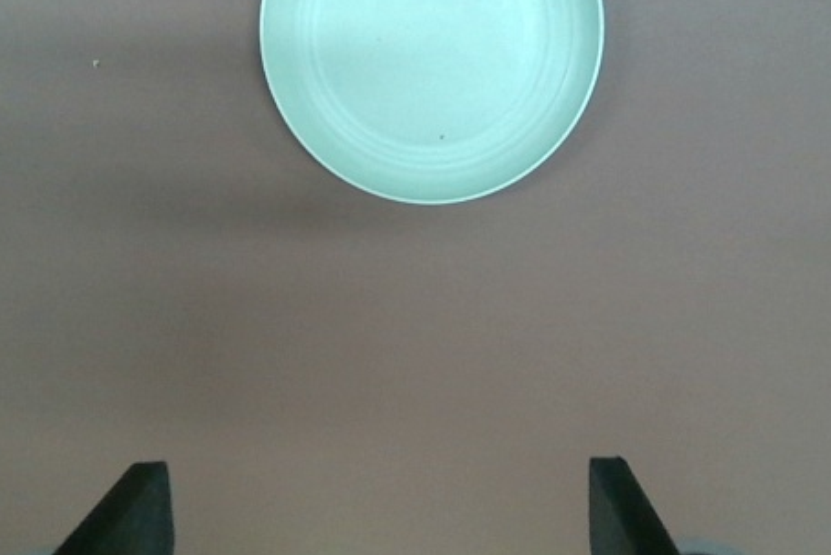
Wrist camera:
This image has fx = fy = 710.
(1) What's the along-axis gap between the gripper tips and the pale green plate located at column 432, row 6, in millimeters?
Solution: Looks like 334 millimeters.
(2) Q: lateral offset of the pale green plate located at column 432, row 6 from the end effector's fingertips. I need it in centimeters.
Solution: 1.8 centimeters to the right to line up with the pale green plate located at column 432, row 6.
